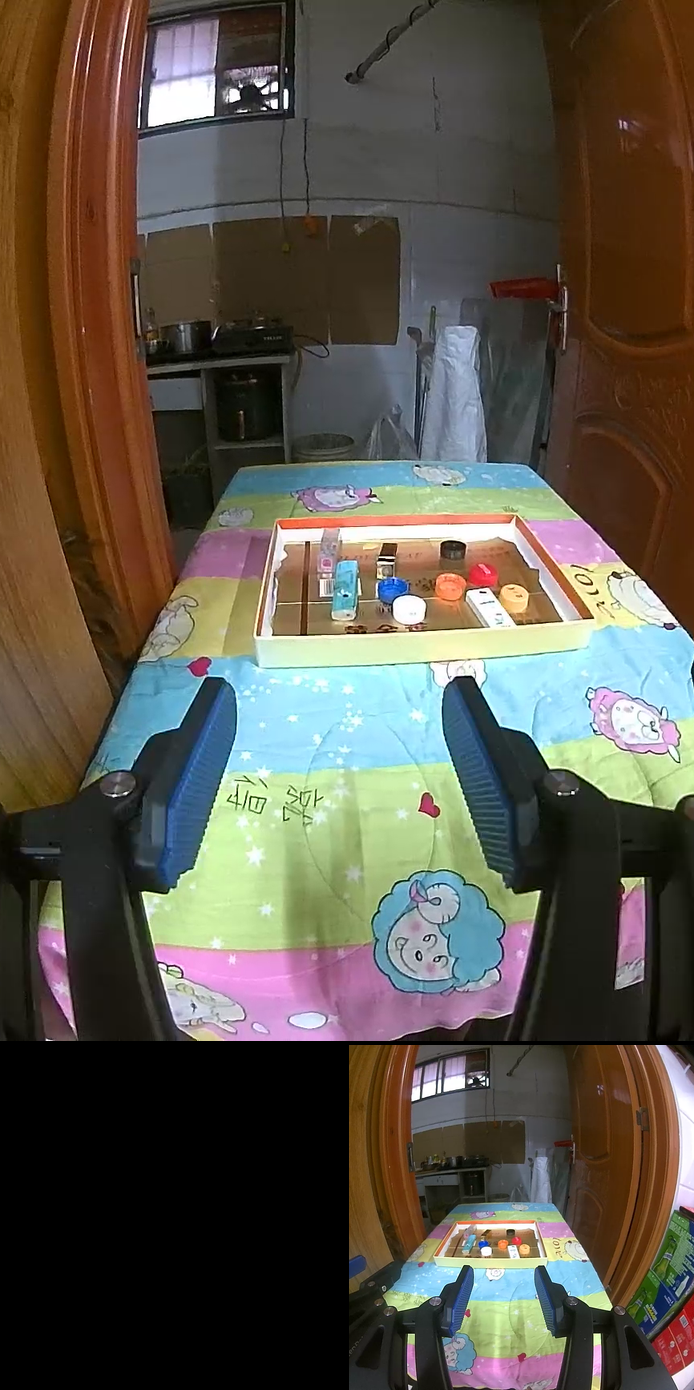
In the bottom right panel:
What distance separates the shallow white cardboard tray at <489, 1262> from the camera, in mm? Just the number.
391
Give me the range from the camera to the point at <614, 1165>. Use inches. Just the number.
26.4
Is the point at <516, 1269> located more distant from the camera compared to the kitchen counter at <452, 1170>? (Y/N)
N
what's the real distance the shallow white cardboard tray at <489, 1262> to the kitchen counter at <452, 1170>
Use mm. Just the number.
1754
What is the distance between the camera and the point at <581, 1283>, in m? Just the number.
0.355
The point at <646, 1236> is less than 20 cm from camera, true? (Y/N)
N
